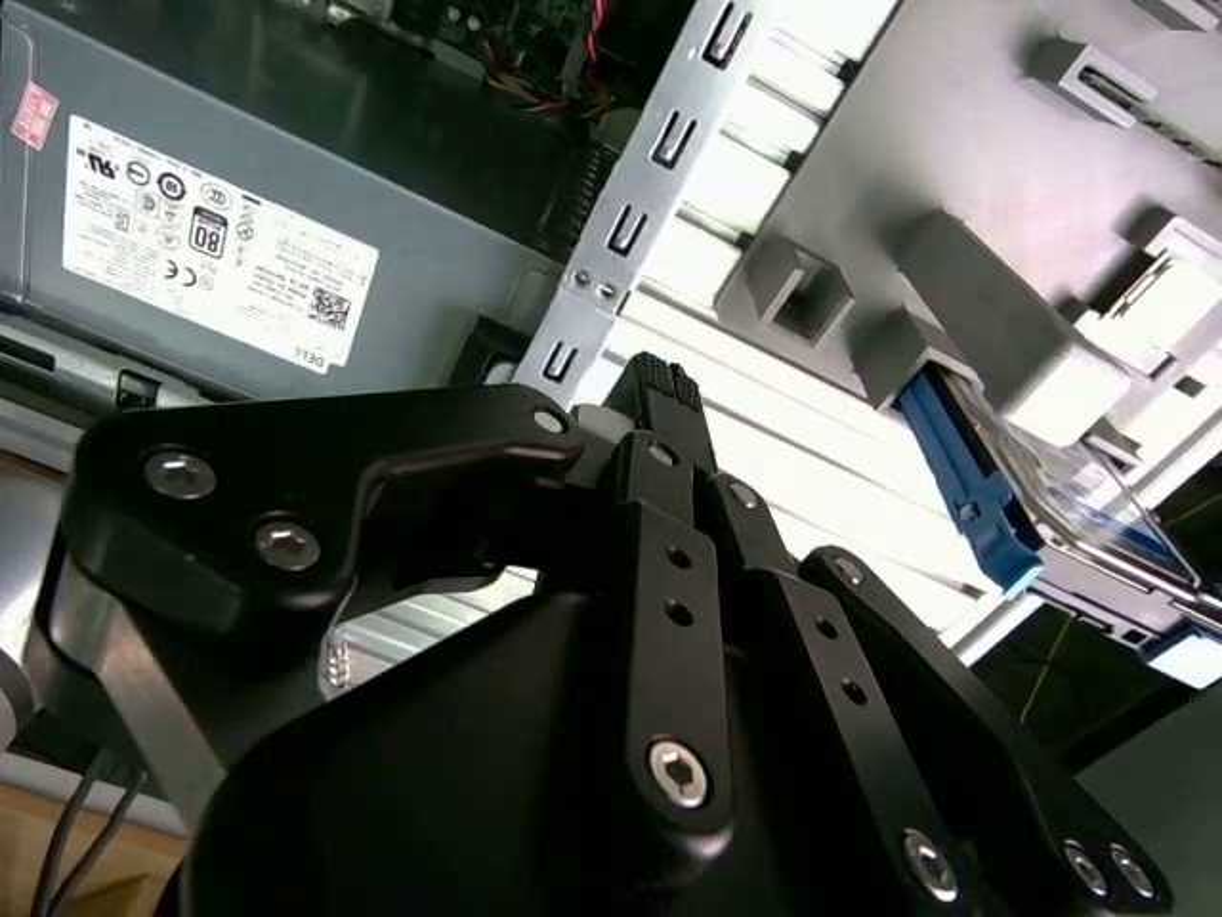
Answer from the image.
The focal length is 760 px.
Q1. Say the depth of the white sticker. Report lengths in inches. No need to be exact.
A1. 8 inches

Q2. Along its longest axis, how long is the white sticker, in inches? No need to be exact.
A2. 3 inches

